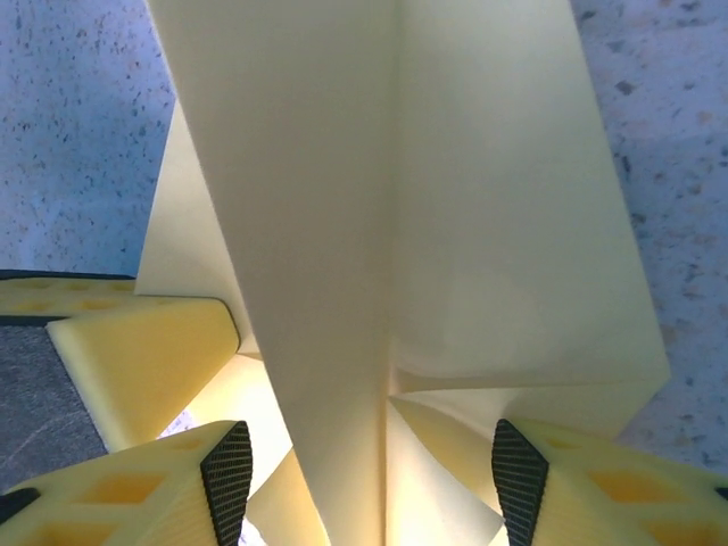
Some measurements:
Depth-wise, of pixel (106, 132) and pixel (155, 422), the nearer is pixel (155, 422).
Depth-wise, of pixel (98, 129) and the creased paper plane @ (398, 171), the nearer is the creased paper plane @ (398, 171).
The range from the camera to pixel (640, 193) is 8.0 cm.
Pixel (579, 425) has a depth from the camera of 8.9 cm.
The distance of pixel (666, 154) from the creased paper plane @ (398, 171) is about 4.8 cm.
The range from the camera to pixel (666, 154) is 7.7 cm.
Measured point to point, pixel (155, 422) and pixel (536, 524) are 7.9 cm apart.
The vector from pixel (98, 129) to pixel (640, 193) has a length of 17.1 cm.
